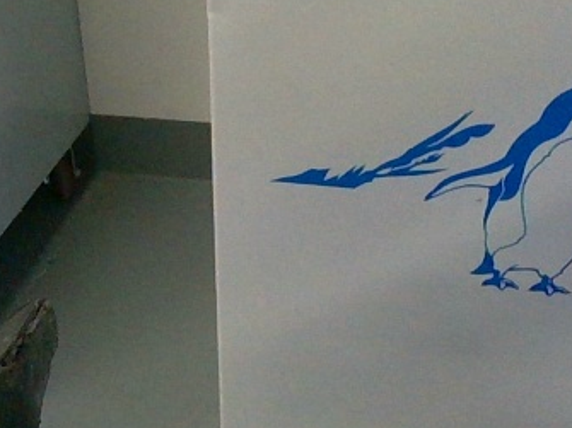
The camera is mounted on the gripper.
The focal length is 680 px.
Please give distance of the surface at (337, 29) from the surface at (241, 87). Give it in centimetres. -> 5.9
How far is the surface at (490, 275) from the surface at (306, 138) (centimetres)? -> 13.2
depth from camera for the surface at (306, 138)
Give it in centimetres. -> 36.5
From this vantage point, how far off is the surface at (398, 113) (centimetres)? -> 34.7
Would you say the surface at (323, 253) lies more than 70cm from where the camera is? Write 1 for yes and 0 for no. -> 0
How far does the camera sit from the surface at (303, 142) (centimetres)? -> 36.7
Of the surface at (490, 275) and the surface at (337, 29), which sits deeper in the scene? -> surface at (490, 275)
